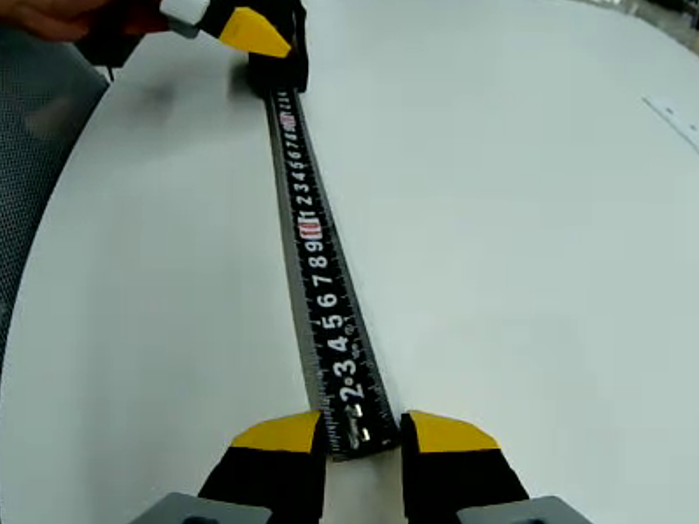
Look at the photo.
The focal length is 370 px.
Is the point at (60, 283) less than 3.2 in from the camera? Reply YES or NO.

NO

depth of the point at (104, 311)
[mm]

161

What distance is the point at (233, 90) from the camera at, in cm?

27.4

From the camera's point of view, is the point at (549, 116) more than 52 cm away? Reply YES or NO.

NO

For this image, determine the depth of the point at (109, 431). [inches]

5.0

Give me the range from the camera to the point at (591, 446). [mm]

118

